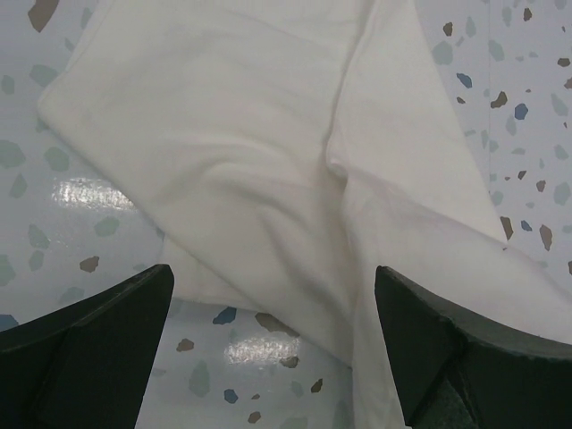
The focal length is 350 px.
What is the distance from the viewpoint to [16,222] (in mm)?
195

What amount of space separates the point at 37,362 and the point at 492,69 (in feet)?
1.104

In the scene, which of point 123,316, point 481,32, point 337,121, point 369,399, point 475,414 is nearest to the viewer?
point 475,414

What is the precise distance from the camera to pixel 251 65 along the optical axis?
235 millimetres

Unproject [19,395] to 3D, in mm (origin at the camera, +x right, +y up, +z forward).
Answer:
(-51, -33, 64)

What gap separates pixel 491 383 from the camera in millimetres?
65

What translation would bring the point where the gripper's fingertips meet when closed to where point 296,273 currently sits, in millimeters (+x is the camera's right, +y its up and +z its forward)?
(11, -13, 81)

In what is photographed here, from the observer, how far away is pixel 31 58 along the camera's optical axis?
0.205 metres

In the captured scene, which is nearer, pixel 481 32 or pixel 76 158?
pixel 76 158

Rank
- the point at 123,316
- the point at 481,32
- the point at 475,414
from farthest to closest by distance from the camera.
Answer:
the point at 481,32 → the point at 123,316 → the point at 475,414

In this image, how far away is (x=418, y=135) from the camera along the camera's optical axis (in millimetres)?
259

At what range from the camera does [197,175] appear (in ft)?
0.722

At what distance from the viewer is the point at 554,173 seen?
0.939ft

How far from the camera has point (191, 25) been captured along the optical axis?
0.228m

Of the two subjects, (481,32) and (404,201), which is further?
(481,32)

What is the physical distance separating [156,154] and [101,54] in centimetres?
7.0

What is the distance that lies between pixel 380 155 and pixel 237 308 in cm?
14.5

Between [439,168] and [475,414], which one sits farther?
[439,168]

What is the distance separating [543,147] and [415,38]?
0.462 feet

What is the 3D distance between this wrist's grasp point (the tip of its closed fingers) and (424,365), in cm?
7.1

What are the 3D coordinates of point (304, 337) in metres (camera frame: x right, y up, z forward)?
(0.008, -0.078, 0.227)

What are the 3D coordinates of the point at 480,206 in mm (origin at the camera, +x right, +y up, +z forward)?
(144, 9, 265)

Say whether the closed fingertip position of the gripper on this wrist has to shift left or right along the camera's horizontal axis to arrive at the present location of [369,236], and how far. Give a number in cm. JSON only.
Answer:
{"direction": "right", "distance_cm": 5.1}

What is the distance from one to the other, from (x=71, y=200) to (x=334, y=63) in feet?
0.639

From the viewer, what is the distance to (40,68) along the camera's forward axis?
8.08 inches

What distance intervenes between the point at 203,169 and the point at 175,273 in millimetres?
67

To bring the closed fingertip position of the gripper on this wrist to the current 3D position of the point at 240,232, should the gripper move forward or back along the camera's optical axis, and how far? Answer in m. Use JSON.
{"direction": "forward", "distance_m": 0.075}
